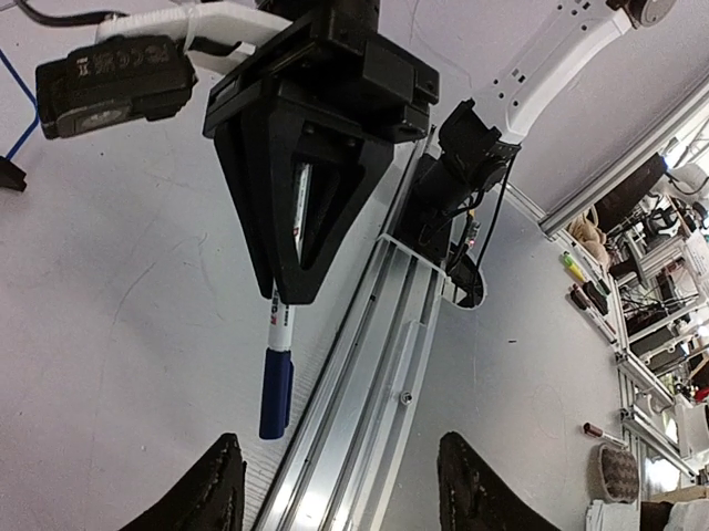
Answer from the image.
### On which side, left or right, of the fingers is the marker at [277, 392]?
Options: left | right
left

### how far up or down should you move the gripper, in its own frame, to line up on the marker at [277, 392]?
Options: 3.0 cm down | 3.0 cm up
3.0 cm down

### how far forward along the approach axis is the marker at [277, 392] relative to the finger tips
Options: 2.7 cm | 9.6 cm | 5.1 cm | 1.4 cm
5.1 cm

